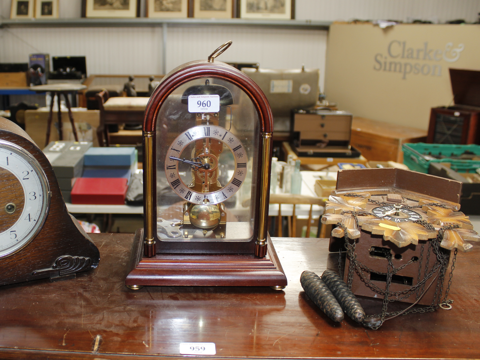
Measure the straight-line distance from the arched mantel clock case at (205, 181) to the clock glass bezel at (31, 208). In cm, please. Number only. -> 26.7
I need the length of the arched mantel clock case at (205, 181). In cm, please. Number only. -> 35.8
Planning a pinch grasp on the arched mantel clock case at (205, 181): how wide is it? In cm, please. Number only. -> 18.9
